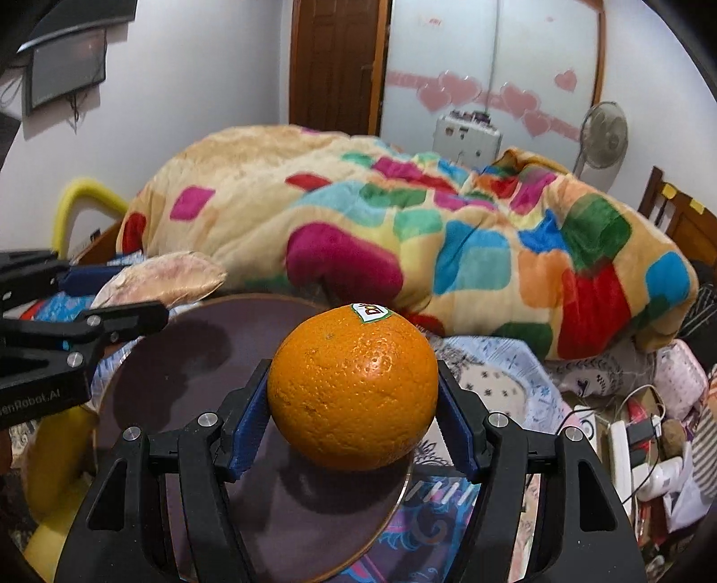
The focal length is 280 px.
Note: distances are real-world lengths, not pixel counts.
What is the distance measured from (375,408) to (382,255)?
10.98 inches

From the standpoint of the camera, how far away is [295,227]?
1.133ft

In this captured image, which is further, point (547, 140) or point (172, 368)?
point (547, 140)

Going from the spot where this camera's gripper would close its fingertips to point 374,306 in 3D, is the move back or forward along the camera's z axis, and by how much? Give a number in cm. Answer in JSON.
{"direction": "back", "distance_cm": 2.5}

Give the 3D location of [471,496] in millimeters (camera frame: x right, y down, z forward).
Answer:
(67, 110, 113)

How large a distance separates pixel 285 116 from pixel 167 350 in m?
2.773

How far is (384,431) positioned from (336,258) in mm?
261

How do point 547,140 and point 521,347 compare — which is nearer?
point 521,347

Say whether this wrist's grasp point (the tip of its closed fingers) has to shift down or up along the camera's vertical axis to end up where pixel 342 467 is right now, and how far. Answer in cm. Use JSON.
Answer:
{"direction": "down", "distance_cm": 2.0}

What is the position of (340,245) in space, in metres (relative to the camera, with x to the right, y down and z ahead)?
(-0.011, -0.061, 0.322)

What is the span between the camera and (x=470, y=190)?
0.716 metres

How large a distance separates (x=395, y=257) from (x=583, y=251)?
368 mm

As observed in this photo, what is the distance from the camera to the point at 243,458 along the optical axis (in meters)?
0.066

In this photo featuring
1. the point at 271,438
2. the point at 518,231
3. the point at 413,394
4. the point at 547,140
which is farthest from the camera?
the point at 547,140

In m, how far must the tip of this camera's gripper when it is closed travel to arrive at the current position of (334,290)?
0.223

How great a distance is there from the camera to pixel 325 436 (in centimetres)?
7.5

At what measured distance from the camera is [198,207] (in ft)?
1.408

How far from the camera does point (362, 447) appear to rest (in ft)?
0.244

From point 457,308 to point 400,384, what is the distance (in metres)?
0.299

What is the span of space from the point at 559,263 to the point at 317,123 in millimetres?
2526

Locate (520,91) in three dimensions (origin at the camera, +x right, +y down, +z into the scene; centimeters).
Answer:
(109.2, -132.0, 114.4)

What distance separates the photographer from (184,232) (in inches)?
16.18

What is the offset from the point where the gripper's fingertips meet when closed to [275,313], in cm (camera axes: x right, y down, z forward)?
(-5.6, -2.5, 6.8)

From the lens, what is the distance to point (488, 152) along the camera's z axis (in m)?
1.206

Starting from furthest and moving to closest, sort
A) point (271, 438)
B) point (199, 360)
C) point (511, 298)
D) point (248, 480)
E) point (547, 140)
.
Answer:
point (547, 140) > point (511, 298) > point (199, 360) > point (271, 438) > point (248, 480)

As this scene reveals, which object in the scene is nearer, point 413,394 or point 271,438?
point 413,394

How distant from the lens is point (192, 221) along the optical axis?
0.415m
